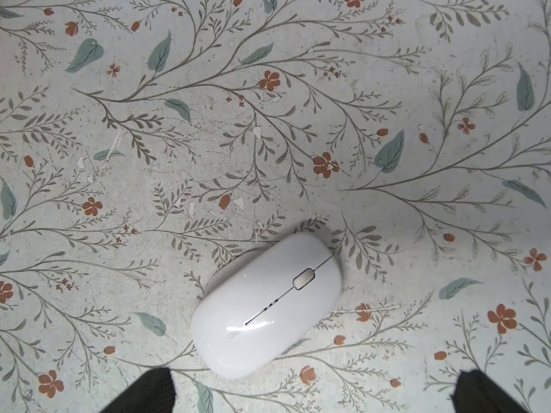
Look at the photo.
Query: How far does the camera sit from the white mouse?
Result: 204 millimeters
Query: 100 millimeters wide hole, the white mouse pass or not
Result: yes
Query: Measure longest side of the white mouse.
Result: 107 millimeters
